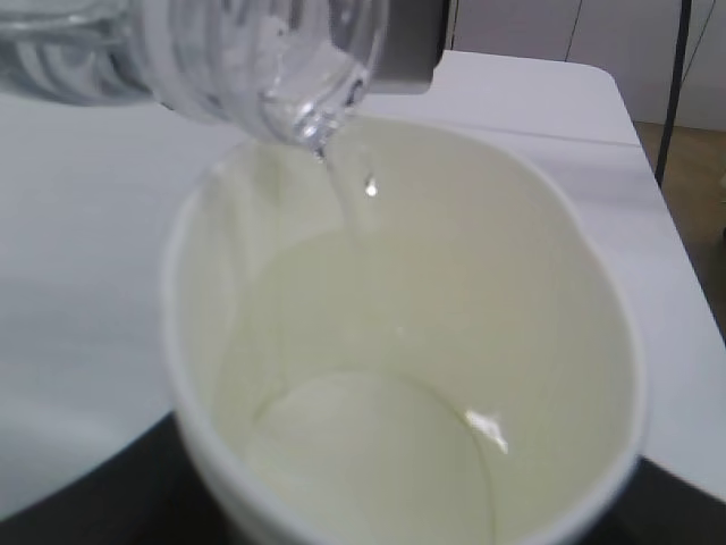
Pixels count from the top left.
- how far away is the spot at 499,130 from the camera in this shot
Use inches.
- 15.4 in
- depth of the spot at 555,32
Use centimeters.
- 175.4 cm
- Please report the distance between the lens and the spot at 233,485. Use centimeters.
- 9.8 cm
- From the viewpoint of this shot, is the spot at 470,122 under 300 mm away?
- no
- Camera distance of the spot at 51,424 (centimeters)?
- 19.8 cm
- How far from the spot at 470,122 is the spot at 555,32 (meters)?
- 1.570 m
